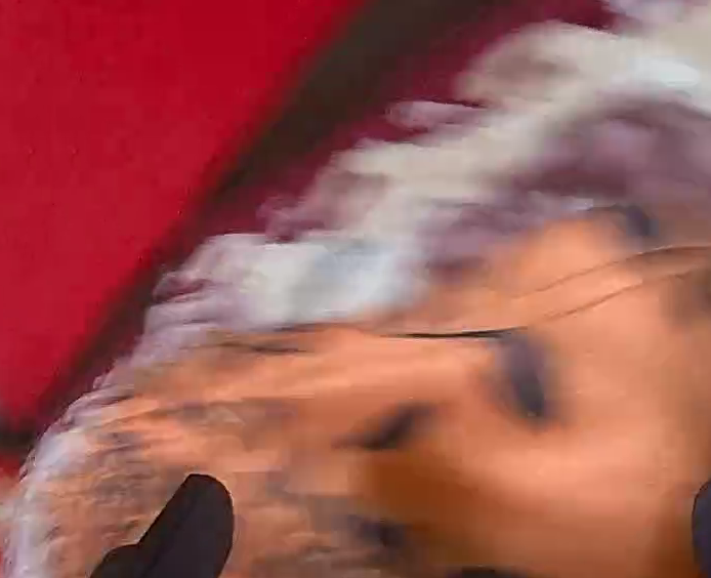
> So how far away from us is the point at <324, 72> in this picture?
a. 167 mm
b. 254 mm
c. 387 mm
c. 387 mm
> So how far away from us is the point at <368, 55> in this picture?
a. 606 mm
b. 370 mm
b. 370 mm
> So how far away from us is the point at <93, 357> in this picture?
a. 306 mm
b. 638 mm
b. 638 mm
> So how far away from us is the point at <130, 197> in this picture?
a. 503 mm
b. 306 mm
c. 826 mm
a. 503 mm
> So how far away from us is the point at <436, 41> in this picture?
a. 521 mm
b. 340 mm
b. 340 mm
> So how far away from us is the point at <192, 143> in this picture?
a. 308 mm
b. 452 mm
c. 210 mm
b. 452 mm
